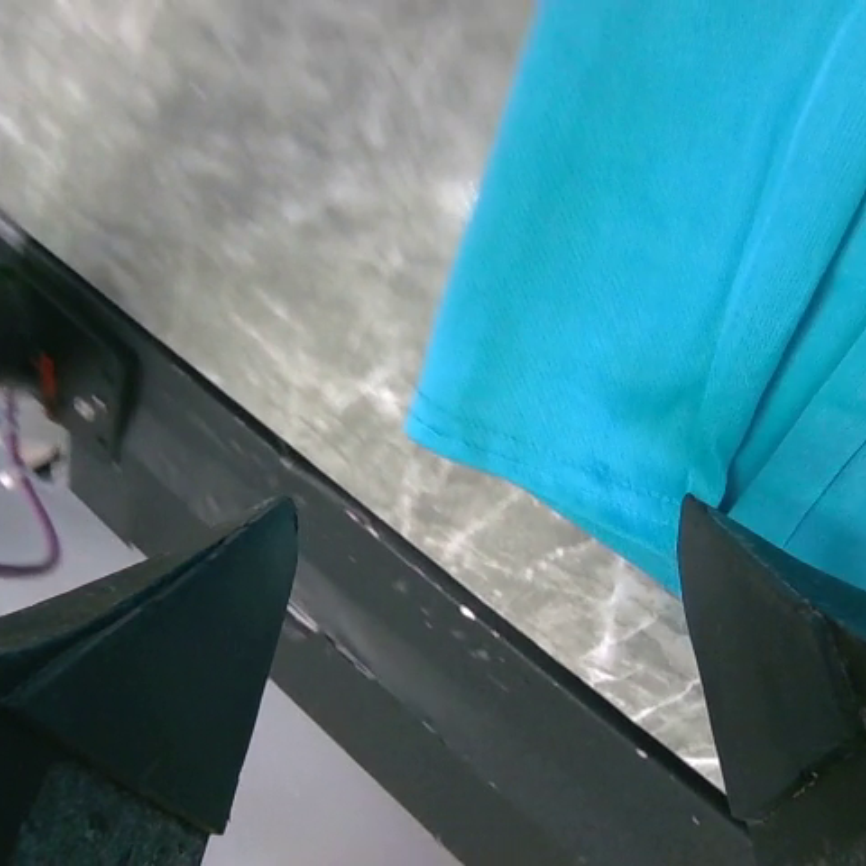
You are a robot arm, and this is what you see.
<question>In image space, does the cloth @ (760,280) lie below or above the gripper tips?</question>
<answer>Above</answer>
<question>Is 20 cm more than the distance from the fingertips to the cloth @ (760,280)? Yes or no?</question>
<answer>Yes</answer>
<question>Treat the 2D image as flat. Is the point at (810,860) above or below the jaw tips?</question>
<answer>Below</answer>
